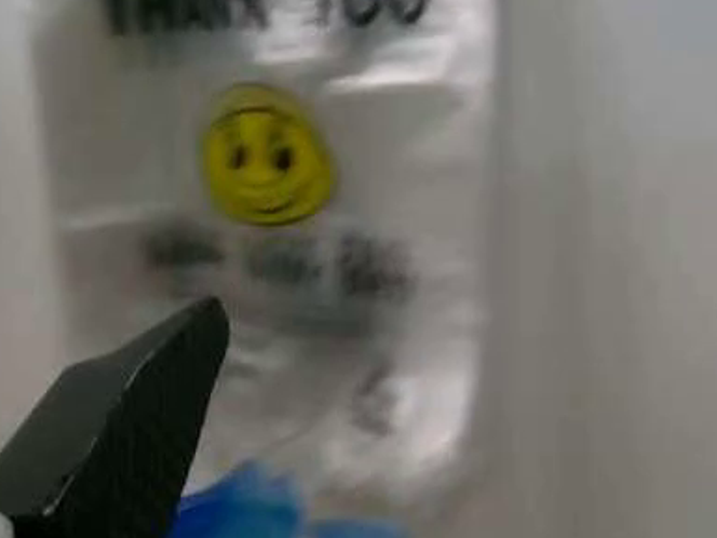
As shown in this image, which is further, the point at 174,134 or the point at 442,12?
the point at 174,134

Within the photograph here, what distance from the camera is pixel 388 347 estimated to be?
0.40 m

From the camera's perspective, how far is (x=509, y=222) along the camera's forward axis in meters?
0.41

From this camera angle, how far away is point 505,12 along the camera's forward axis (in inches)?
15.68

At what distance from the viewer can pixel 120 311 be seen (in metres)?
0.47

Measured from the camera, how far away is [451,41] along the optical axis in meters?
0.35

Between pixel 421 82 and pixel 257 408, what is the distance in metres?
0.22

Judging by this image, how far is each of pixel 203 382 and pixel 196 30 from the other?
1.157 feet

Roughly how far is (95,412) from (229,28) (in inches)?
14.10

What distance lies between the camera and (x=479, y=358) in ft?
1.19

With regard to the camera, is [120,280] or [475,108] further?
[120,280]

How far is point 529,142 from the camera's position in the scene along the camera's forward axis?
15.94 inches

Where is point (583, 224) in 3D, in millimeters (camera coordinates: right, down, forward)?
(154, -23, 402)

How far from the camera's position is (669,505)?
409 mm

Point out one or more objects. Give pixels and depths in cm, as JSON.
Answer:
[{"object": "wall", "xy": [699, 97], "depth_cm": 37.1}, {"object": "garbage bag", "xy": [269, 175], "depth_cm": 41.9}]

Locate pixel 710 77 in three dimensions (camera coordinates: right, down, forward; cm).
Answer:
(22.4, -9.2, 36.8)

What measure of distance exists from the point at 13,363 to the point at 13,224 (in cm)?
9.4
